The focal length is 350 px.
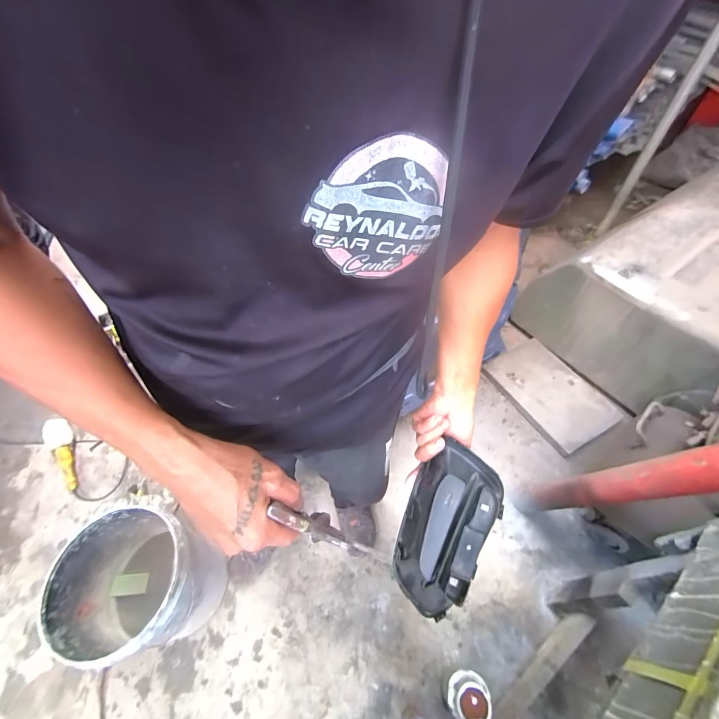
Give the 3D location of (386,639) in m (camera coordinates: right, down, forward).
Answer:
(0.075, 0.770, 0.953)

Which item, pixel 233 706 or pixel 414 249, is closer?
pixel 414 249

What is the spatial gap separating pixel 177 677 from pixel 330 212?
125.7 cm

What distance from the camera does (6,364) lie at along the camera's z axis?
0.24 m

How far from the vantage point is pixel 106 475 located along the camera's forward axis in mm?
1221

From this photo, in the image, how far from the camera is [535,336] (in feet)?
4.71

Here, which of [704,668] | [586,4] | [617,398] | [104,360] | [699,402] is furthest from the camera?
[617,398]

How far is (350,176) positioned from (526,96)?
92 millimetres

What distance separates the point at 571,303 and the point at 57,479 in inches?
75.44

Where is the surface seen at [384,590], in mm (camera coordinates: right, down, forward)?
(73, 679, 1020)

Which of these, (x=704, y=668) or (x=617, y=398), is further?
(x=617, y=398)

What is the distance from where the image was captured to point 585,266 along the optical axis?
3.823ft

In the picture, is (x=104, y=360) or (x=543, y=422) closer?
(x=104, y=360)

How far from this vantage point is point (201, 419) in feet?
1.04

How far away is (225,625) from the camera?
3.181ft

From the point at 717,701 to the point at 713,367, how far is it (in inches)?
37.83

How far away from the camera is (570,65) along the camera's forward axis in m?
0.16

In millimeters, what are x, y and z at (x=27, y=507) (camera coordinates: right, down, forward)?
(-1096, 490, 1146)

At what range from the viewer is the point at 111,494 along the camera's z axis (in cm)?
117.5

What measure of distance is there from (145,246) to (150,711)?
1240 mm

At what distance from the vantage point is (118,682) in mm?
904

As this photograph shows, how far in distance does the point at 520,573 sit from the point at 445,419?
32.89 inches

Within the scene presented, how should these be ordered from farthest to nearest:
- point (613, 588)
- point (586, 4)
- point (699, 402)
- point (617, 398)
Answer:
point (617, 398), point (699, 402), point (613, 588), point (586, 4)
